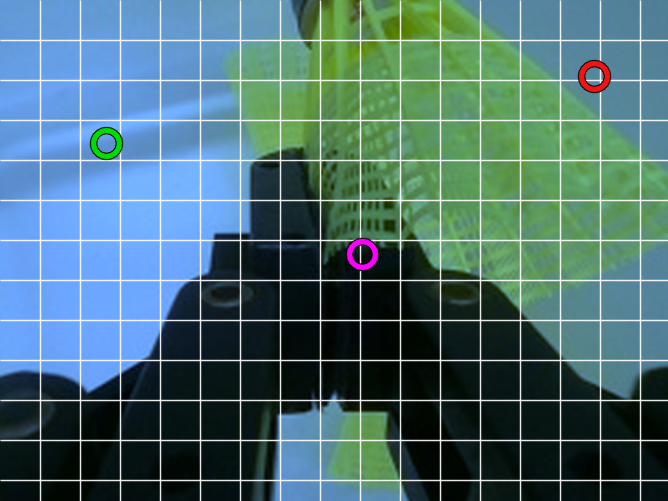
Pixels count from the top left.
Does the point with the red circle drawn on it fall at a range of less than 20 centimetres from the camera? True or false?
false
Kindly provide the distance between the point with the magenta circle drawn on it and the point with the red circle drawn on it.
They're about 22.1 centimetres apart.
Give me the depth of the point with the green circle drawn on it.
21.6 centimetres.
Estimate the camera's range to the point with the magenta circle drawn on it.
The point with the magenta circle drawn on it sits about 8.9 centimetres away.
